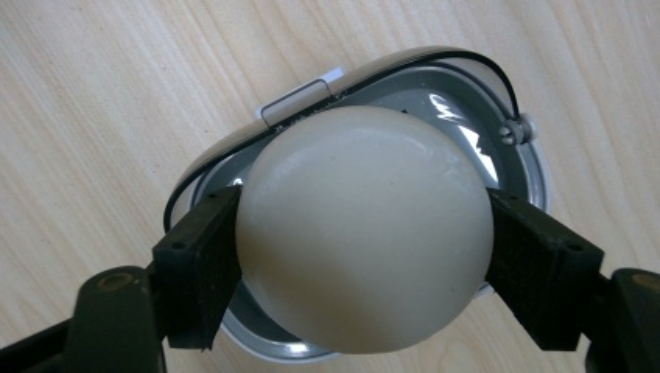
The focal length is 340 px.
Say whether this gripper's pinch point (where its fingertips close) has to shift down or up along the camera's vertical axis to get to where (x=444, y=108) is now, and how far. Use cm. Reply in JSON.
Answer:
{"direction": "up", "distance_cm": 3.5}

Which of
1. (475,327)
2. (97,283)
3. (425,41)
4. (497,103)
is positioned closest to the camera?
(97,283)

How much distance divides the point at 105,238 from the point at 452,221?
0.17 m

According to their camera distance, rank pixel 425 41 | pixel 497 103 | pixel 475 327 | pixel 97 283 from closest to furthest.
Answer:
pixel 97 283
pixel 497 103
pixel 425 41
pixel 475 327

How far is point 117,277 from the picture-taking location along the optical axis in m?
0.06

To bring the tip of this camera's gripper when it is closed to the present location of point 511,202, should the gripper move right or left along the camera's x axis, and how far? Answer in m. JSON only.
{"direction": "right", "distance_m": 0.037}

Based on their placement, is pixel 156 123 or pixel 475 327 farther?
pixel 475 327

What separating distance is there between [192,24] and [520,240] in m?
0.15

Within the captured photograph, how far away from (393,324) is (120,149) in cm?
15.0

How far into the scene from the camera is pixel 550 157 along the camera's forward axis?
16.2 cm

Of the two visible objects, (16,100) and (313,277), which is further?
(16,100)

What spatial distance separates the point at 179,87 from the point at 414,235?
13.1cm

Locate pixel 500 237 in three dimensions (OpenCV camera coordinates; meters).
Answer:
(0.043, 0.013, 0.084)

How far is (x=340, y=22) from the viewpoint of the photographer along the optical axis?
0.15m

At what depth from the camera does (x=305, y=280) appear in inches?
3.18

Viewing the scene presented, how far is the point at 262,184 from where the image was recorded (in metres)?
0.08

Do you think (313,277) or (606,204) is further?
(606,204)

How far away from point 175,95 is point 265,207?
10.7 cm

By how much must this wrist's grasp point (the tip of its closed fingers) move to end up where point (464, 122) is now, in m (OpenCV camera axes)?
(0.040, -0.030, 0.010)

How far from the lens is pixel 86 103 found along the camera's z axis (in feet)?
0.52

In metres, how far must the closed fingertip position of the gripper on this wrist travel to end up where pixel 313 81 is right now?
0.07

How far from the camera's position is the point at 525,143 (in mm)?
109

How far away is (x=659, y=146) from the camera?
0.526 ft

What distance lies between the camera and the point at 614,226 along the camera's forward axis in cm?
16.9

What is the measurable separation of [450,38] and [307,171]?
114mm

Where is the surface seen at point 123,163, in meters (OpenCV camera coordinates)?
(-0.100, -0.011, 0.163)

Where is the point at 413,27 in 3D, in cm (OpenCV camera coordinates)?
(3.7, -7.1, 14.9)
